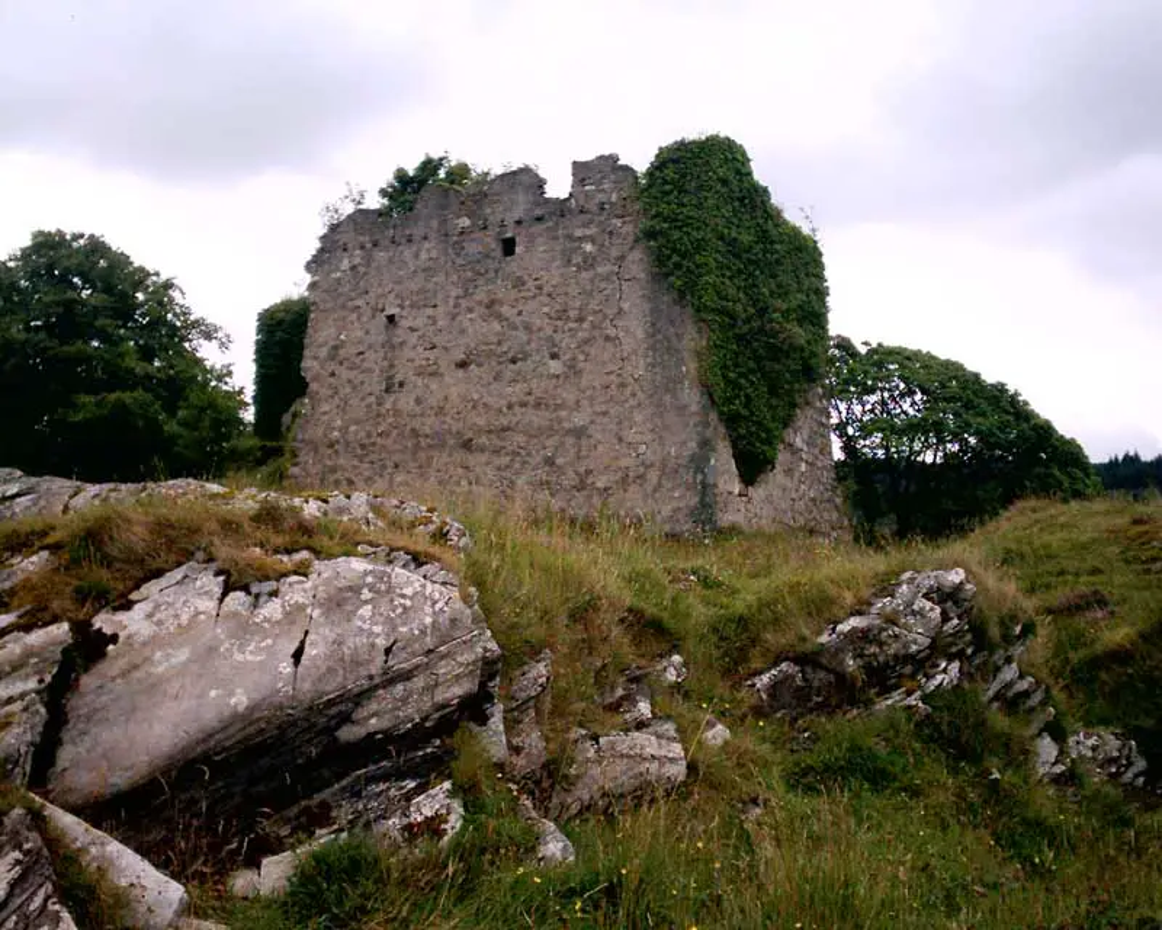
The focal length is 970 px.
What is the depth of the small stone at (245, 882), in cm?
501.2
